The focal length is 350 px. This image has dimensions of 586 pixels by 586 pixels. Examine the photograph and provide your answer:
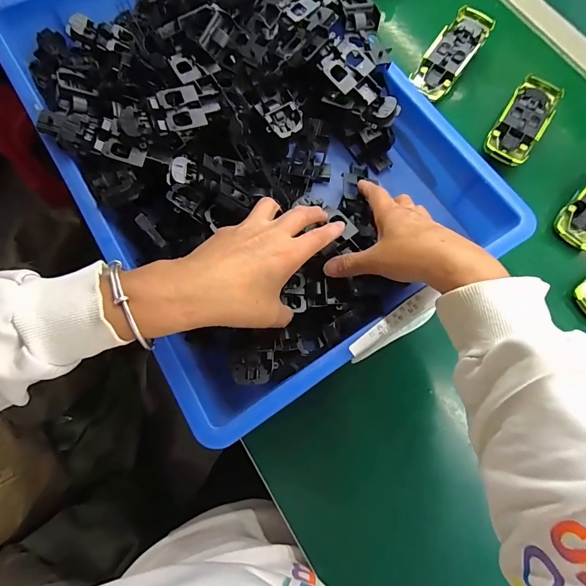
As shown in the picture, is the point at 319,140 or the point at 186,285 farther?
the point at 319,140

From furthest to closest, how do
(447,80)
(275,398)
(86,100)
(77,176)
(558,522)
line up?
(447,80), (86,100), (77,176), (275,398), (558,522)

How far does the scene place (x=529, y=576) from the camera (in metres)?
0.20

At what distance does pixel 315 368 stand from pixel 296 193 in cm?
20.8

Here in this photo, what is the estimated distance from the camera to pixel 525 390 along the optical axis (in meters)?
0.20

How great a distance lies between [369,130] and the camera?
1.242ft

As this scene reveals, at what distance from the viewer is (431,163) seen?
0.40 metres

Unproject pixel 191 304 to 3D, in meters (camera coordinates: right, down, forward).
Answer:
(-0.069, 0.007, 0.244)

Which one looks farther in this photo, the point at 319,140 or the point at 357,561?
the point at 319,140

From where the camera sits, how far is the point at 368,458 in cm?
37.4

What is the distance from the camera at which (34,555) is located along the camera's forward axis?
724mm

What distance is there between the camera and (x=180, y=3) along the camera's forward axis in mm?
404

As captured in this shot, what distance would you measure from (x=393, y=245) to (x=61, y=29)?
0.49 m

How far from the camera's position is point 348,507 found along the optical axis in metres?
0.37

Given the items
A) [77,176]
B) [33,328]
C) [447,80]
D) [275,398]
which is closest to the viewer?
[33,328]

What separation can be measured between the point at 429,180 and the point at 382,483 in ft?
1.12

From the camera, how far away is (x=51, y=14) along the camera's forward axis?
42.6 cm

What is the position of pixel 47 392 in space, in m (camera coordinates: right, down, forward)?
(-0.535, 0.214, 0.805)

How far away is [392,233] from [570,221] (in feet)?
0.94

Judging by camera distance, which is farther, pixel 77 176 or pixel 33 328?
pixel 77 176

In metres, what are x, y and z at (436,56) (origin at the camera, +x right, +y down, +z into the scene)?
(0.194, -0.321, 0.456)

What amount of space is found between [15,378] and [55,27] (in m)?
0.46
